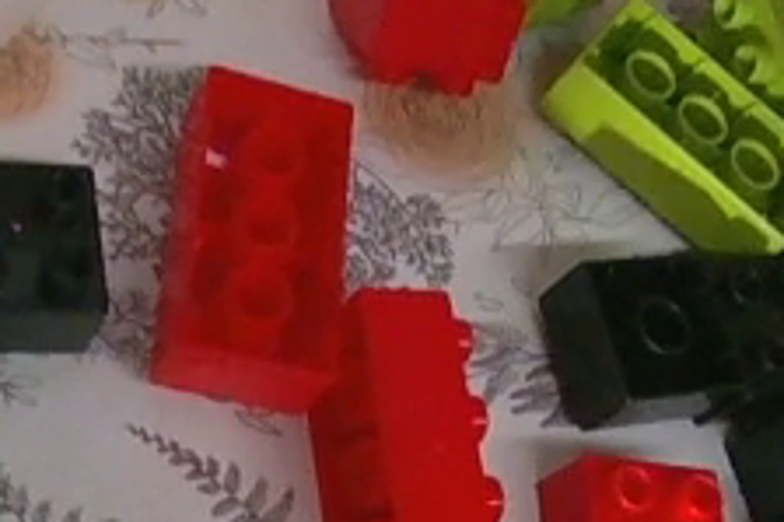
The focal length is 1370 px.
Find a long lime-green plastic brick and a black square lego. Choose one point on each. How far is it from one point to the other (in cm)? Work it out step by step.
Long lime-green plastic brick: pixel (666, 120), depth ≈ 31.7 cm
Black square lego: pixel (12, 229), depth ≈ 25.0 cm
Offset across the image ≈ 14.4 cm
Depth offset = 31.7 − 25.0 = 6.7 cm
Straight-line distance = √(offset across the image² + depth offset²) = √(14.4² + 6.7²) = 15.9 cm
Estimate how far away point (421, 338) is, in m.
0.255
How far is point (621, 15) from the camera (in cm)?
32.0
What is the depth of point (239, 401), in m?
0.267
